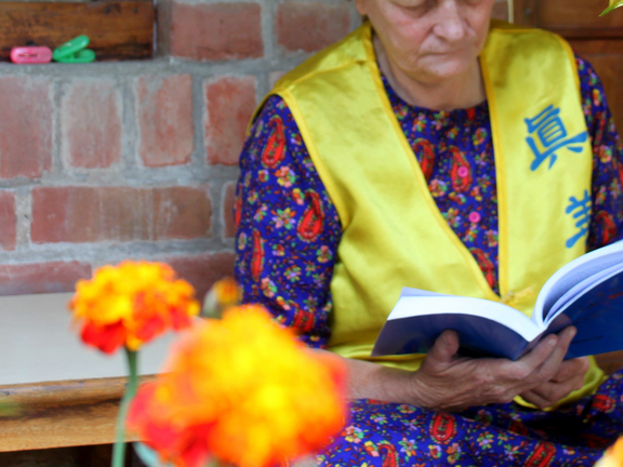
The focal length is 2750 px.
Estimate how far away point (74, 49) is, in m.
3.770
